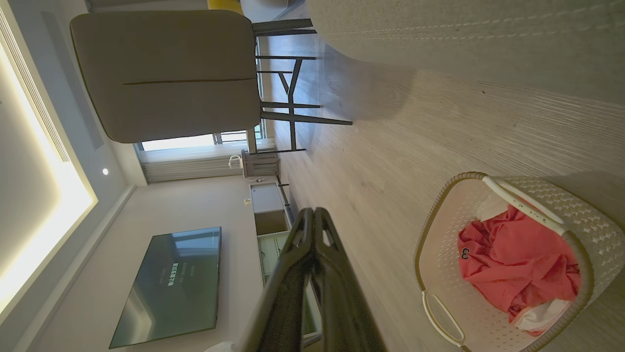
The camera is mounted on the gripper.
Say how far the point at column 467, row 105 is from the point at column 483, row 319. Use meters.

~0.446 meters

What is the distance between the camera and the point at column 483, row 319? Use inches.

~17.8 inches

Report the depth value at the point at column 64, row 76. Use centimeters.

~250.9 centimeters

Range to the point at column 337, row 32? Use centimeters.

~35.0 centimeters

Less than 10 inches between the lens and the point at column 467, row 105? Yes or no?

no

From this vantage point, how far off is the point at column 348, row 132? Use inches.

~47.4 inches

